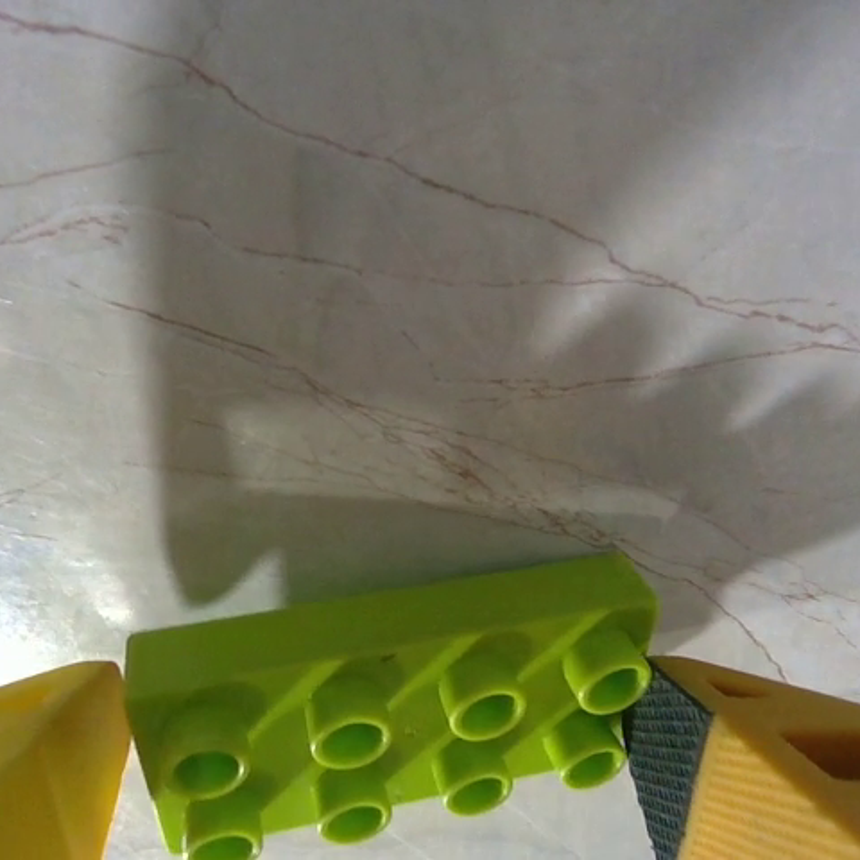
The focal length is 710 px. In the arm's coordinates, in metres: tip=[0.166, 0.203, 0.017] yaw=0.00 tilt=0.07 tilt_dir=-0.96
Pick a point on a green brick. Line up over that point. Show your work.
Green brick: pixel (395, 708)
Going straight down, the gripper lands at: (379, 697)
Gap right in the image: about 0.002 m
Gap up in the image: about 0.006 m
Image right, in the arm's axes = (cos(yaw), sin(yaw)) = (cos(0.00), sin(0.00)) = (1.000, 0.000)
Image up, in the arm's axes = (-sin(yaw), cos(yaw)) = (0.000, 1.000)
Move = gap right * image right + gap up * image up = 0.002 * (1.000, 0.000) + 0.006 * (0.000, 1.000) = (0.002, 0.006) m
New position = tip + move = (0.166, 0.203) + (0.002, 0.006) = (0.168, 0.209) m
Distance to move = sqrt(0.002^2 + 0.006^2) = 0.006 m
Lined up before moving (within 0.02 m)? 0.006 < 0.02, so yes
